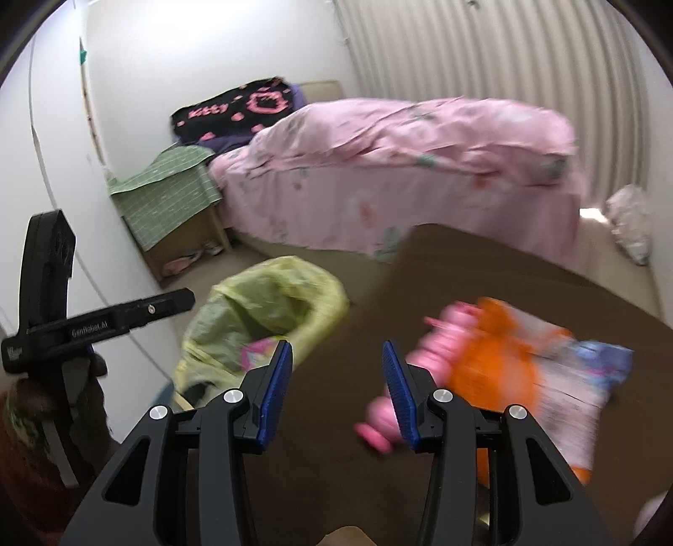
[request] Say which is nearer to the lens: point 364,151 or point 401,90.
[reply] Point 364,151.
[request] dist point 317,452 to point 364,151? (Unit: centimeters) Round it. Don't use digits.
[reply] Fifty-eight centimetres.
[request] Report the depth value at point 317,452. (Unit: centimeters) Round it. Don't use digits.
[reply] Sixteen centimetres.
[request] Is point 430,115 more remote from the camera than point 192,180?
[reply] No.
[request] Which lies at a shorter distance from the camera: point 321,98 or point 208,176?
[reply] Point 208,176.
